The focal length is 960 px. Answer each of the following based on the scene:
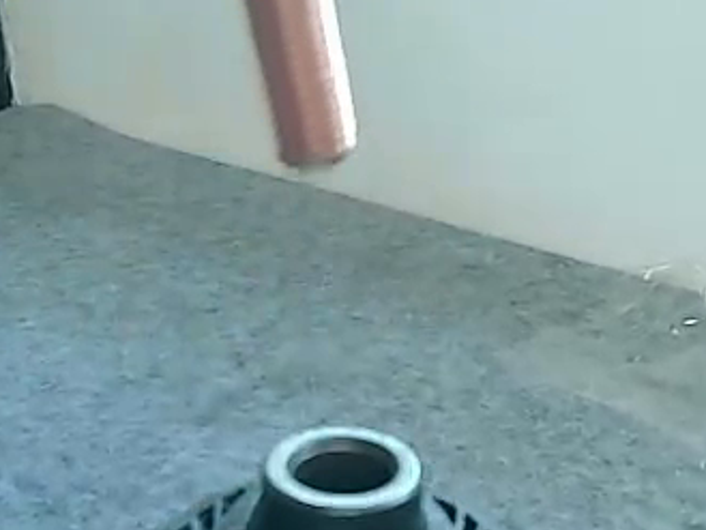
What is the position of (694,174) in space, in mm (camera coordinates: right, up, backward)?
(167, 44, -471)

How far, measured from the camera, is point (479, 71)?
52.7 centimetres

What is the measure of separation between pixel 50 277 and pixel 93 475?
177 mm

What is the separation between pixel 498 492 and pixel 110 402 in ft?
0.537

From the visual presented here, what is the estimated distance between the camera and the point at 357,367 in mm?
419

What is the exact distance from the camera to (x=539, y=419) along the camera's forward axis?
1.251 ft

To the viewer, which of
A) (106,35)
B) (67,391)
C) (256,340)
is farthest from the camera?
(106,35)

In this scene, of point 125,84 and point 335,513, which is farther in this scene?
point 125,84

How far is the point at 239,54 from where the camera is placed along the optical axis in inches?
24.99

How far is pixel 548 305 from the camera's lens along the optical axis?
0.467 meters

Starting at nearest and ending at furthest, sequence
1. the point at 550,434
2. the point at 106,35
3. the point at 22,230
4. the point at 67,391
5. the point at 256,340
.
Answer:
the point at 550,434
the point at 67,391
the point at 256,340
the point at 22,230
the point at 106,35

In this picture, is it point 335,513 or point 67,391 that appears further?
point 67,391

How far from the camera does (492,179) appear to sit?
0.545 metres

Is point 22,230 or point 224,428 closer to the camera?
point 224,428

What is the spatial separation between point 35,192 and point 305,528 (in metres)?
0.546

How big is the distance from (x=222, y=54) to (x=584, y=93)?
0.258 meters

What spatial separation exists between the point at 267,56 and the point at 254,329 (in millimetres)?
353

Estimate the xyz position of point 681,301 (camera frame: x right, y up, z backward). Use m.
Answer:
(0.161, -0.018, -0.468)

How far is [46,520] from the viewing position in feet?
1.086

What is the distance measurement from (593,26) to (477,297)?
144 millimetres

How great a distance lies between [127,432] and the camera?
37.8 centimetres

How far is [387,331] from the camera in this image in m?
0.449

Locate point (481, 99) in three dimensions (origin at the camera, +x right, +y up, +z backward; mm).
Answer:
(70, 90, -533)
